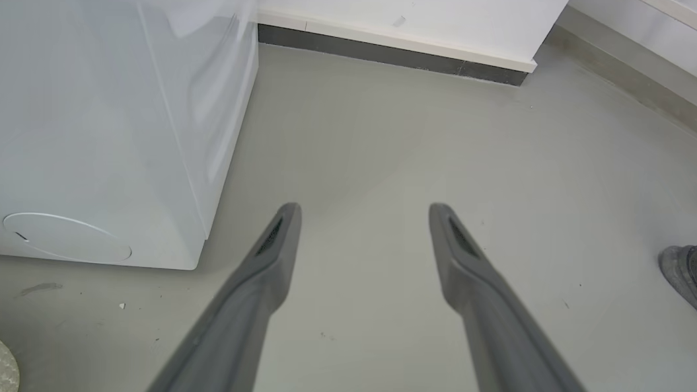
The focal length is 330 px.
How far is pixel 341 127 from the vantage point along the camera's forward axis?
652 millimetres

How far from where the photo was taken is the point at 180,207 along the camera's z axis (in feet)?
1.050

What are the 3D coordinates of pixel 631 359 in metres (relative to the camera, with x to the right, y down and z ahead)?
(0.422, 0.244, 0.456)

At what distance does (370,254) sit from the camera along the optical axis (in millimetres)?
487

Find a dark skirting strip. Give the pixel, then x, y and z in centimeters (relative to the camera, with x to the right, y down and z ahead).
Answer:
(395,55), at (11.8, -35.3, 80.9)

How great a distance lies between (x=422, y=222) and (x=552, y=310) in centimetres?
23.6

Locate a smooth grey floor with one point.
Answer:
(368,151)

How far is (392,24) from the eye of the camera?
75.2 centimetres

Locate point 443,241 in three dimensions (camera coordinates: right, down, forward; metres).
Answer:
(0.028, 0.013, 0.094)

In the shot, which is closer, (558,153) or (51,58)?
(51,58)

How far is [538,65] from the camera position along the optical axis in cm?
98.2

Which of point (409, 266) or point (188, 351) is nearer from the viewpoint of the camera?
point (188, 351)

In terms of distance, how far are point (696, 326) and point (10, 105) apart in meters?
0.905

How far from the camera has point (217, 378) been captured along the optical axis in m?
0.061

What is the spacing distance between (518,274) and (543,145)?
37.8 cm

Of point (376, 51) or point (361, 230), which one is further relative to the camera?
point (376, 51)

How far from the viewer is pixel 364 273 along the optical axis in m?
0.467

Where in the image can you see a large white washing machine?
(71, 124)

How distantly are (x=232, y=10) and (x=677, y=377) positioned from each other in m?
0.839

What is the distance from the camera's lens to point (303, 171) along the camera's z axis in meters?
0.566
